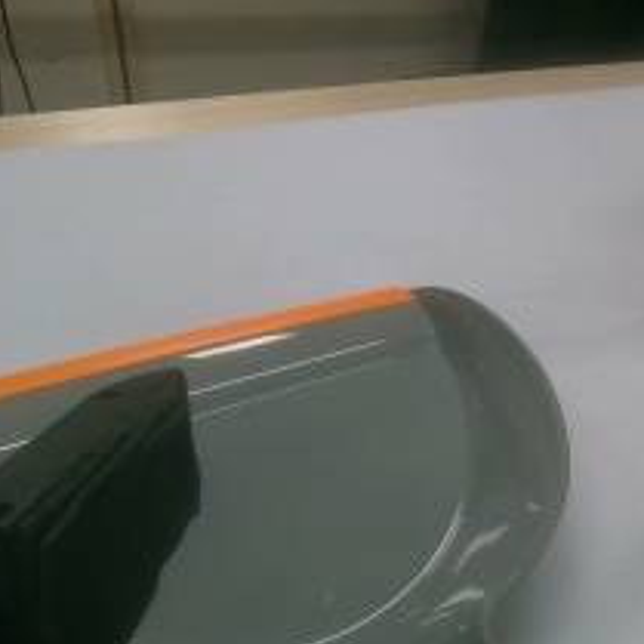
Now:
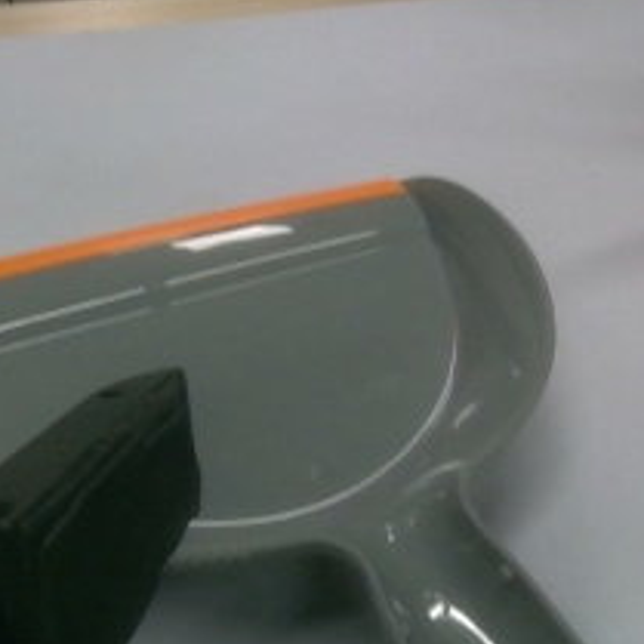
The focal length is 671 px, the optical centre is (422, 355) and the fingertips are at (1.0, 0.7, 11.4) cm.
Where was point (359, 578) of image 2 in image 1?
out of view
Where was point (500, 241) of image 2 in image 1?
[509, 353]
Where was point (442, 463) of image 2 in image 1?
[459, 591]
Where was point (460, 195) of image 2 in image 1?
[467, 305]
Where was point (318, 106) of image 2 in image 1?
[328, 214]
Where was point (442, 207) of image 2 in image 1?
[450, 316]
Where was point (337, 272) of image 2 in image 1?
[348, 384]
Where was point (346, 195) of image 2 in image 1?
[356, 305]
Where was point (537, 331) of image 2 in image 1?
[549, 449]
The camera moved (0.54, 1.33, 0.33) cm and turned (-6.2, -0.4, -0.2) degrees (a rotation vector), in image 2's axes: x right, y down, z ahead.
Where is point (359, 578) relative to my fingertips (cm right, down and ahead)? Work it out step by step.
Match in image 1: out of view, so can't triangulate
Estimated depth ≈ 15.8 cm
Right of the camera = (x - centre x) * depth / focal length = (359 - 422) * 15.8 / 671 = -1.5 cm
Down from the camera = (y - centre y) * depth / focal length = (578 - 355) * 15.8 / 671 = 5.3 cm
From the fingertips = (right, down, depth) - fingertips = (-1.5, 5.3, 15.8) - (1.0, 0.7, 11.4) = (-2.5, 4.6, 4.4) cm
Would closing now pinch that exact spot? no
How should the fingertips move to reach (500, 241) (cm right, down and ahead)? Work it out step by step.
Match in image 1: (509, 353)
Lens distortion: small
With the camera's turn undone = (509, 353) rotated by (6.2, 0.4, 0.2) degrees = (514, 280)
Disparity in y = 280 - 241 = 39 px
Pixels from centre = 280 - 355 = -75 px
Depth = (focal length * move down - pixels from centre * move ahead) / disparity = (671 * 1.33 - (-75) * 0.33) / 39 = (892.43 - (-24.75)) / 39 = 917.18 / 39 = 23.5 cm
Right of the camera = (x - centre x) * depth / focal length = (500 - 422) * 23.5 / 671 = 2.7 cm
Down from the camera = (y - centre y) * depth / focal length = (241 - 355) * 23.5 / 671 = -4.0 cm
From the fingertips = (right, down, depth) - fingertips = (2.7, -4.0, 23.5) - (1.0, 0.7, 11.4) = (1.7, -4.7, 12.1) cm
Would closing now pinch that exact spot? no
